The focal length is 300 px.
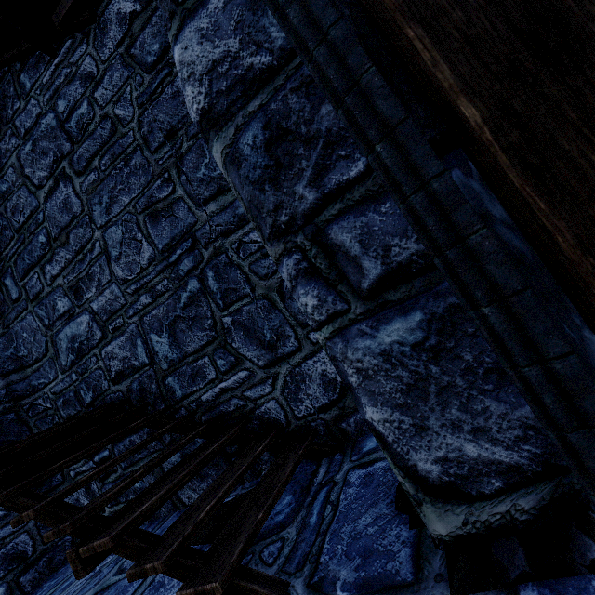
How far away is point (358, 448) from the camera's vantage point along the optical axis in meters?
2.77

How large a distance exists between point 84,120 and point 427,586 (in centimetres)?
576

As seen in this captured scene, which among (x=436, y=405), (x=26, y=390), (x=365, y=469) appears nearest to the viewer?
(x=436, y=405)

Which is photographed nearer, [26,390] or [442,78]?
[442,78]

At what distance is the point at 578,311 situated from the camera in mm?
741

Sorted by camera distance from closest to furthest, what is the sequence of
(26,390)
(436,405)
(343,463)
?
(436,405) < (343,463) < (26,390)

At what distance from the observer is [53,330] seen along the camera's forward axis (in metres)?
4.59

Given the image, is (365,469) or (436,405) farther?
(365,469)

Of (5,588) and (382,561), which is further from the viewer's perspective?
(5,588)

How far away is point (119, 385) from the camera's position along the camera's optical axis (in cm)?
416

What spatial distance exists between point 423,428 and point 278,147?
1398 mm

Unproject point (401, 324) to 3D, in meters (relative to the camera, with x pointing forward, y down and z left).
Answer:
(1.25, 0.11, -0.43)

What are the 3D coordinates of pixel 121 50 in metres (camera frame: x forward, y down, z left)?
(3.76, -3.12, 2.23)

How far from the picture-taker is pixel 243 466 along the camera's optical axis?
2.54m

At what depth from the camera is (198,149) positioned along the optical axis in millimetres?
3445

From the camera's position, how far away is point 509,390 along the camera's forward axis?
1123 millimetres

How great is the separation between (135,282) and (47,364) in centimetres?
233

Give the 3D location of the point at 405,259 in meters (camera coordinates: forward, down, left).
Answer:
(1.22, -0.15, -0.45)

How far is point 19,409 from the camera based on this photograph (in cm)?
486

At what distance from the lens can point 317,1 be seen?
881 millimetres

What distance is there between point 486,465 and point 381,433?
40 centimetres

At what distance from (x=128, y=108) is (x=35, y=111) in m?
1.89

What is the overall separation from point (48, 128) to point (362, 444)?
19.4 ft
